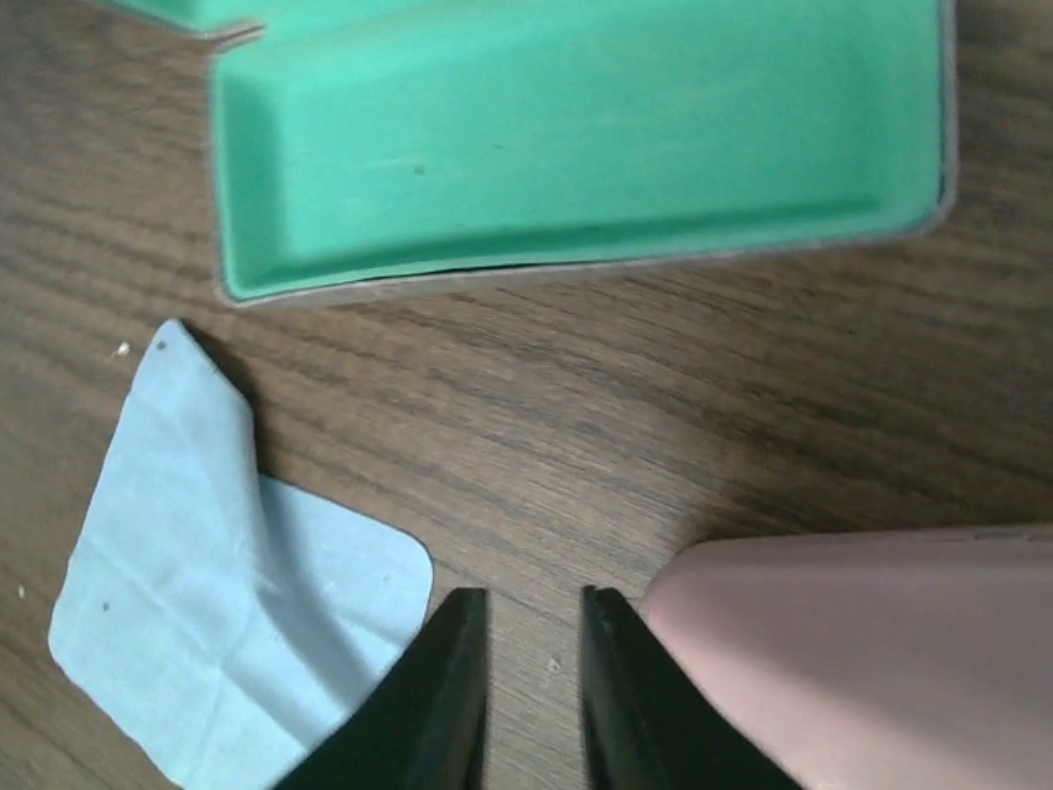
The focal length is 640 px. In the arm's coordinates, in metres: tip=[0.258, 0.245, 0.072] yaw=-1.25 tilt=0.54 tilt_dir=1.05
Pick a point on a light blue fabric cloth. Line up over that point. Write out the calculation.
Light blue fabric cloth: pixel (236, 609)
Spot straight below the gripper: (625, 534)
Gap right in the picture ≈ -0.118 m
Gap up in the picture ≈ -0.036 m
Picture right, in the arm's axes = (cos(yaw), sin(yaw)) = (cos(-1.25), sin(-1.25)) = (0.315, -0.949)
Picture up, in the arm's axes = (-sin(yaw), cos(yaw)) = (0.949, 0.315)
Move = gap right · picture right + gap up · picture up = -0.118 · (0.315, -0.949) + (-0.036) · (0.949, 0.315) = (-0.071, 0.101) m
Goal = tip + move = (0.258, 0.245) + (-0.071, 0.101) = (0.187, 0.346) m
Length of the move = √((-0.071)² + 0.101²) = 0.123 m
Already lined up (within 0.02 m)? 0.123 ≥ 0.02, so no
